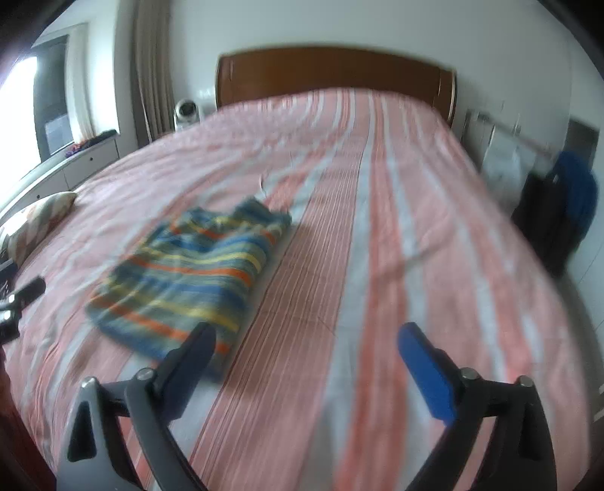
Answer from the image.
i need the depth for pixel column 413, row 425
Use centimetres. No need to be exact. approximately 14 cm
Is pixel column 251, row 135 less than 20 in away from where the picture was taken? no
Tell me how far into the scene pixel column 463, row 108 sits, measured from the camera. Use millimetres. approximately 1106 mm
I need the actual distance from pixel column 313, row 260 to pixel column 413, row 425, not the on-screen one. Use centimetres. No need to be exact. approximately 22 cm
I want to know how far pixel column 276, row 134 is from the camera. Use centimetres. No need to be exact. approximately 82 cm
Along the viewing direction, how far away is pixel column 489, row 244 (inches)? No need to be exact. approximately 12 in
